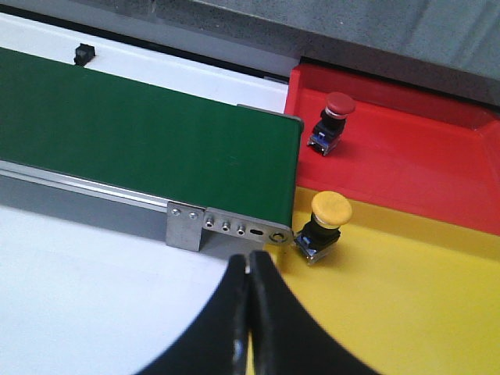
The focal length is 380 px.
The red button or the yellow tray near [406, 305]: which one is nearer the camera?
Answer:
The yellow tray.
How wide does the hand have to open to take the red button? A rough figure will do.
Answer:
3 centimeters.
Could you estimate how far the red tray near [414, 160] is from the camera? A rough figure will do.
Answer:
53 centimeters.
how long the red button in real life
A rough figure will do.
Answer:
8 centimeters.
